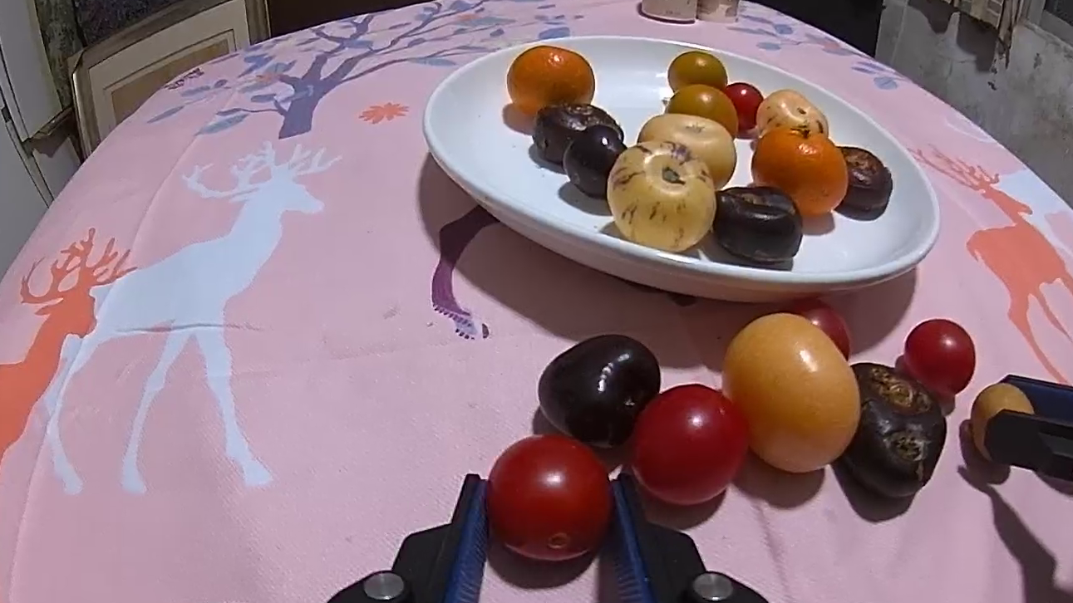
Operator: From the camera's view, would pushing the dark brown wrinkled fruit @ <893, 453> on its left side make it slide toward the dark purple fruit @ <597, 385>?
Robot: no
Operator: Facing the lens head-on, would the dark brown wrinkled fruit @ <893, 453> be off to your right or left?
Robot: left
